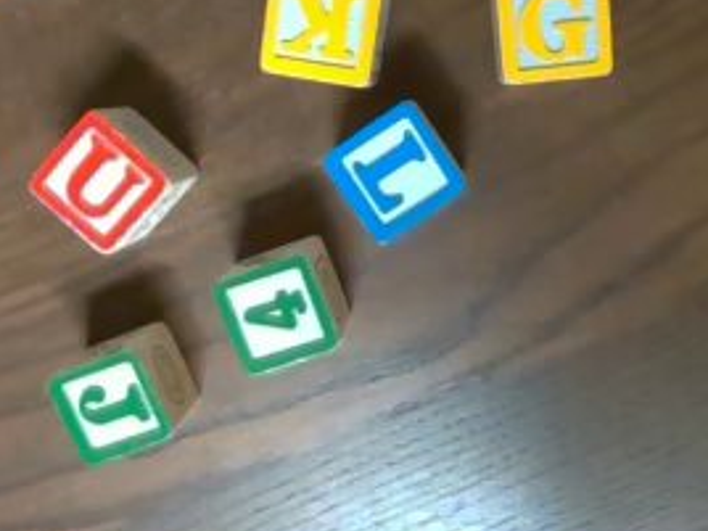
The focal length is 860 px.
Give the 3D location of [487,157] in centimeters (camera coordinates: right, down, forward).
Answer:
(4.3, -3.4, 26.8)

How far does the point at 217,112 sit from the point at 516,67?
0.096 metres

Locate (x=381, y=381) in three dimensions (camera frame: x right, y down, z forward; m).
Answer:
(0.010, 0.039, 0.287)

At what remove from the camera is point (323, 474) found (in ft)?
0.970

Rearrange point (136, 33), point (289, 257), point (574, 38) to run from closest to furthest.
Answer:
point (574, 38), point (289, 257), point (136, 33)

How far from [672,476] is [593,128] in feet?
0.401

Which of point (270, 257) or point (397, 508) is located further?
point (397, 508)

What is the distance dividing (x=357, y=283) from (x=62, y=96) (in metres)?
0.109

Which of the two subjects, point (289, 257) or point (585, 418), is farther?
point (585, 418)

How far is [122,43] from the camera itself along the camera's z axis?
27.4cm

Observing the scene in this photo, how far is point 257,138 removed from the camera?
27.5 cm

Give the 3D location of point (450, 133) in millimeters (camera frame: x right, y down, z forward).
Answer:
(31, -41, 268)

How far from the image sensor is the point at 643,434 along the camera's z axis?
281mm

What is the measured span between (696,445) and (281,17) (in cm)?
19.1

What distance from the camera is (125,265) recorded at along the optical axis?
0.945ft

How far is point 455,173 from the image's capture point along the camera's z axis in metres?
0.240

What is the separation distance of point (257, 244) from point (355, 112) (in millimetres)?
53

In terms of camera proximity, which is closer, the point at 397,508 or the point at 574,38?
the point at 574,38

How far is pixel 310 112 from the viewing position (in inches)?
10.69

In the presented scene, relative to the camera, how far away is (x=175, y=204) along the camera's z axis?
0.282m

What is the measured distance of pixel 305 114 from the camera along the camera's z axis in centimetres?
27.2

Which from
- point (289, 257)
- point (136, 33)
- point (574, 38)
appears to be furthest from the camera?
point (136, 33)

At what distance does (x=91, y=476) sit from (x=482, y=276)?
0.151 metres
